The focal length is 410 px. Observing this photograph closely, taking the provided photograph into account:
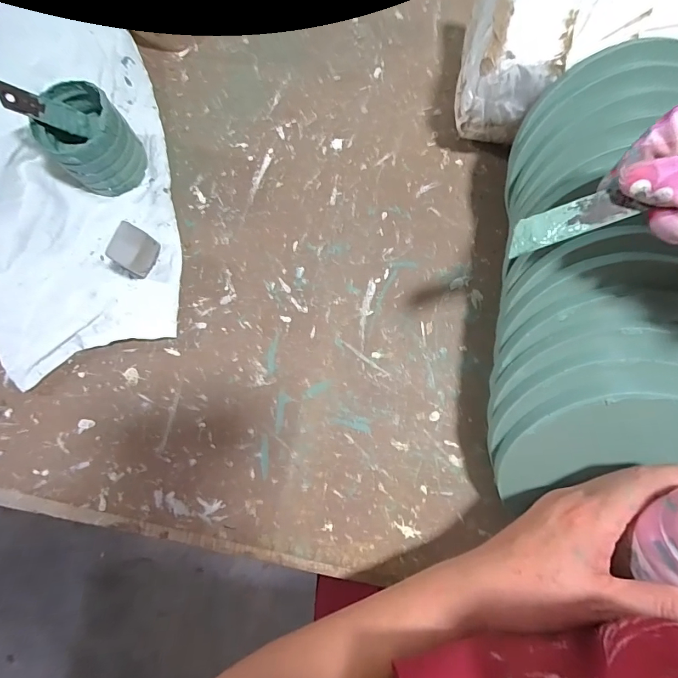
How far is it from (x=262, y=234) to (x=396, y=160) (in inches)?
5.56

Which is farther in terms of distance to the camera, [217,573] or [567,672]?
[217,573]

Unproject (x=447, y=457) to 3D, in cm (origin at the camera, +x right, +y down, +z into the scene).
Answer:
(8.9, 9.7, 33.6)

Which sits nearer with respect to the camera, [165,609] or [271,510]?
[271,510]

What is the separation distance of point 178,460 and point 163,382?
66mm

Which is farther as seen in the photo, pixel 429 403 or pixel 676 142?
pixel 429 403

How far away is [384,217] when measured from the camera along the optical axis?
14.60 inches

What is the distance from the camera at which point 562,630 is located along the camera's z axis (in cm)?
22.5

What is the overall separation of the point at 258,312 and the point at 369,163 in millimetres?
172

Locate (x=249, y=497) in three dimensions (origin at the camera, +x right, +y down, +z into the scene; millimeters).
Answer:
(-72, 128, 332)

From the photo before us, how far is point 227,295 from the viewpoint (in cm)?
35.9

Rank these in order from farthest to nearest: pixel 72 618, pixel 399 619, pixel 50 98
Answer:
pixel 72 618 → pixel 50 98 → pixel 399 619

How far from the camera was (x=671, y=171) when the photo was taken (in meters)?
0.187

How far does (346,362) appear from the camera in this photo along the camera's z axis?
35.0cm

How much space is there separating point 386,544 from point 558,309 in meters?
0.218

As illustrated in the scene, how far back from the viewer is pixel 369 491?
33.2 centimetres

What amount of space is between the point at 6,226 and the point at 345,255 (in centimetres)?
29.2

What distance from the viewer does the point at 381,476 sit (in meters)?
0.335

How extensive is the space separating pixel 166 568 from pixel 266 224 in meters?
1.206

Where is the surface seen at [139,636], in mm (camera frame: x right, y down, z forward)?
(-574, 856, 1182)

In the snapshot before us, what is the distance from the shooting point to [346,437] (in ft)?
1.112

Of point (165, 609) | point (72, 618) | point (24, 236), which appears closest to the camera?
point (24, 236)

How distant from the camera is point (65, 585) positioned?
1.400 meters
